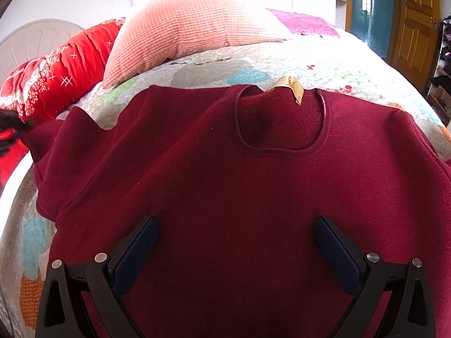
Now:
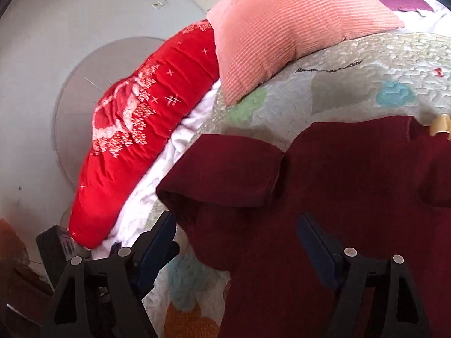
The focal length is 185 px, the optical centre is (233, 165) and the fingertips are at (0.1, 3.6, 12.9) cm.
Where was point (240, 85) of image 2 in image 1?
[118, 70]
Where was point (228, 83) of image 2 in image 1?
[110, 67]
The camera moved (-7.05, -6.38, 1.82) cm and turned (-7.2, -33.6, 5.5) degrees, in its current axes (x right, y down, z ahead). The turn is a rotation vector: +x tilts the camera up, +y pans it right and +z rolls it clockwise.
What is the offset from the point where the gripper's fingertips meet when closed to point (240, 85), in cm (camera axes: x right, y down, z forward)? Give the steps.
Match in image 1: (118, 70)
Lens distortion: too large to triangulate
Estimated depth ≈ 31.2 cm
Right of the camera ≈ 1.4 cm
Down from the camera ≈ -14.4 cm
From the fingertips = (right, down, depth) − fingertips = (1.4, -14.4, 31.2) − (0.1, 3.6, 12.9) = (1.3, -18.0, 18.3) cm
Would the fingertips close on that exact spot? no
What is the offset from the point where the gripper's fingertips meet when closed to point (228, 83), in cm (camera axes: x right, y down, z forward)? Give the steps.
Match in image 1: (110, 67)
Lens distortion: too large to triangulate
Estimated depth ≈ 31.6 cm
Right of the camera ≈ -0.8 cm
Down from the camera ≈ -15.1 cm
From the fingertips = (right, down, depth) − fingertips = (-0.8, -15.1, 31.6) − (0.1, 3.6, 12.9) = (-0.9, -18.7, 18.7) cm
Would the fingertips close on that exact spot? no
